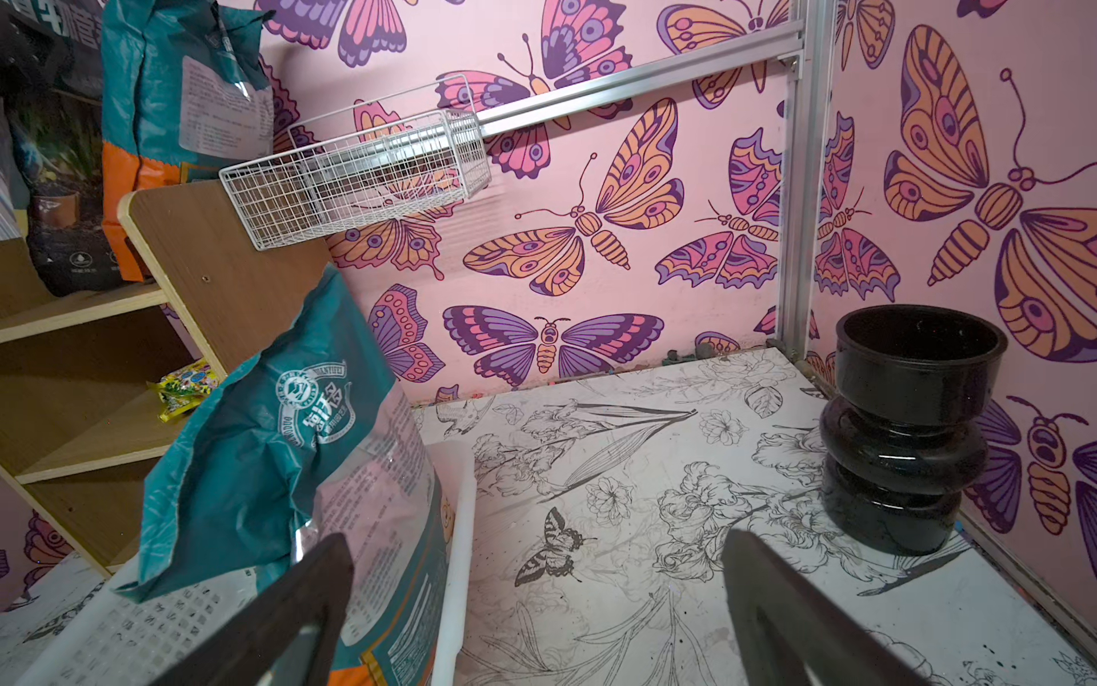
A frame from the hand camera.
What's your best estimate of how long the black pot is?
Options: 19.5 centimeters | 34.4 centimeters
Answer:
19.5 centimeters
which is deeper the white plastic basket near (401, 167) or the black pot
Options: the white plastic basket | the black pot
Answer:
the white plastic basket
